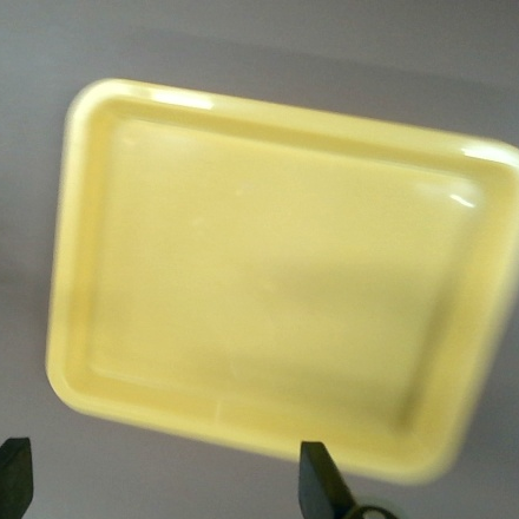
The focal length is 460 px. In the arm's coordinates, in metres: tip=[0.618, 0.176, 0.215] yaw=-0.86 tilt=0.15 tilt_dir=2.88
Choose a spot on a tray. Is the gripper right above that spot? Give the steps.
Tray: pixel (291, 283)
Where the gripper would land: (217, 304)
Offset right in the picture ~ 0.060 m
Offset up in the picture ~ 0.017 m
Picture right, in the arm's axes = (cos(yaw), sin(yaw)) = (cos(-0.86), sin(-0.86)) = (0.652, -0.758)
Picture up, in the arm's axes = (-sin(yaw), cos(yaw)) = (0.758, 0.652)
Move = offset right * picture right + offset up * picture up = 0.060 * (0.652, -0.758) + 0.017 * (0.758, 0.652) = (0.052, -0.034) m
New position = tip + move = (0.618, 0.176) + (0.052, -0.034) = (0.670, 0.142) m
Distance to move = sqrt(0.052**2 + (-0.034)**2) = 0.062 m
Lined up (within 0.02 m)? 0.062 >= 0.02, so no
